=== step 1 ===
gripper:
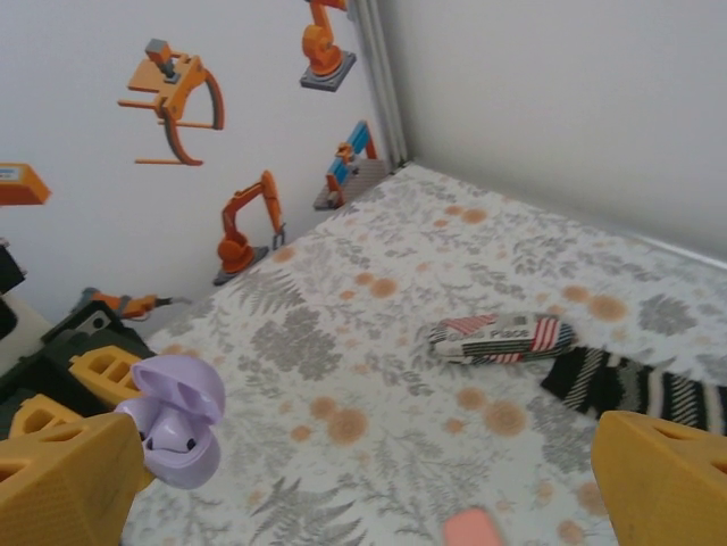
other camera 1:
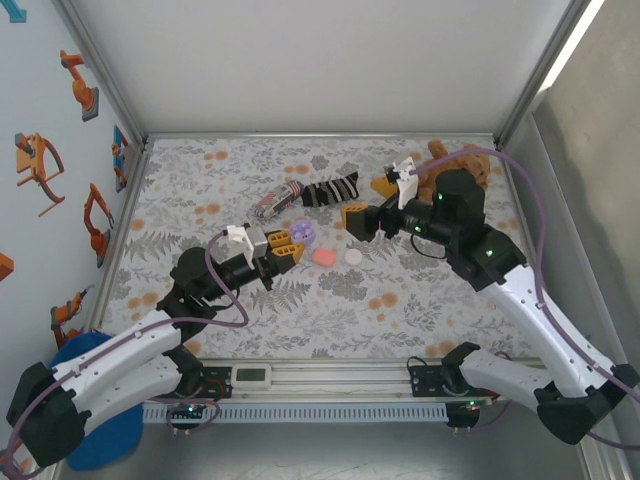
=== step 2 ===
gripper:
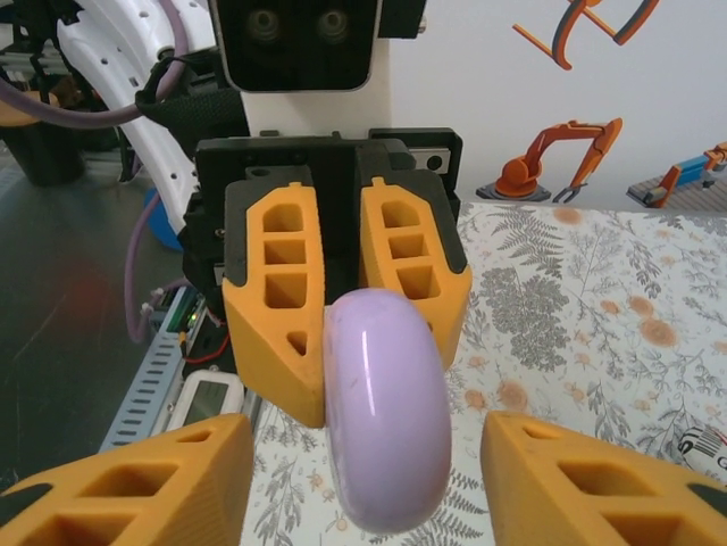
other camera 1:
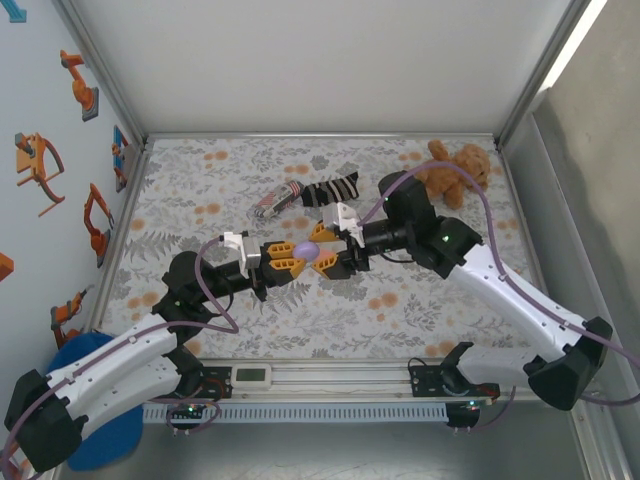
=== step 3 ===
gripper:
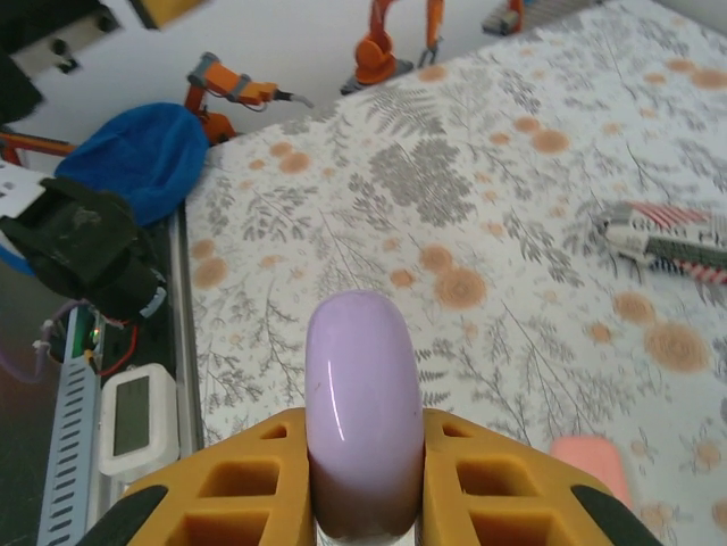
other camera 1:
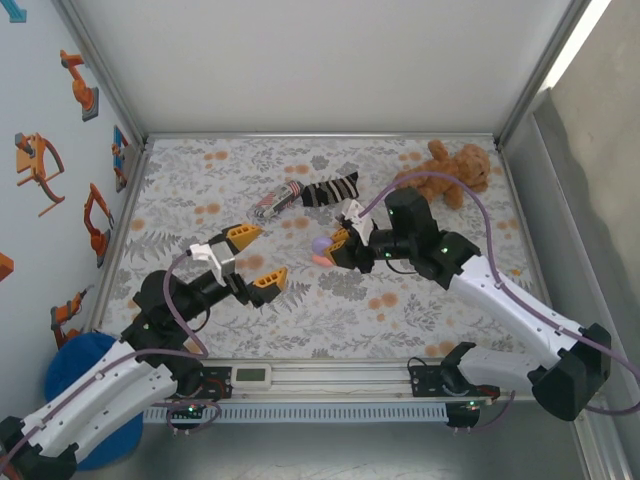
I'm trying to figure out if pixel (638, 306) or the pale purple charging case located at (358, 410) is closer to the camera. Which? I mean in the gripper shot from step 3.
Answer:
the pale purple charging case located at (358, 410)
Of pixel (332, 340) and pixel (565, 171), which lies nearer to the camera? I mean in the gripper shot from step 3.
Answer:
pixel (332, 340)
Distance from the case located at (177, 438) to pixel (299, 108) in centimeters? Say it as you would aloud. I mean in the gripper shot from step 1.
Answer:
seventy-three centimetres
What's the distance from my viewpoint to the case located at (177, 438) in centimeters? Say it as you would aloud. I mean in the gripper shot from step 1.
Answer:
seventeen centimetres
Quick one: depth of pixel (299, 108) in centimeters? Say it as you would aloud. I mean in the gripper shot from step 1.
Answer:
eighty centimetres
